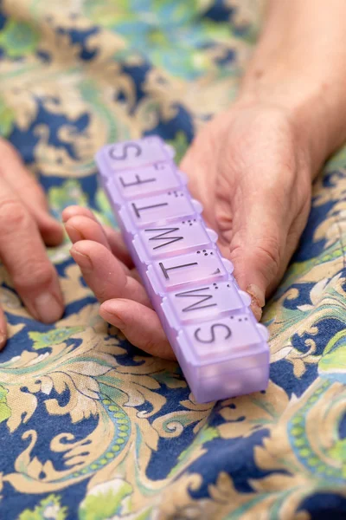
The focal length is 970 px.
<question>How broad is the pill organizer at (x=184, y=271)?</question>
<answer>3.5 centimeters</answer>
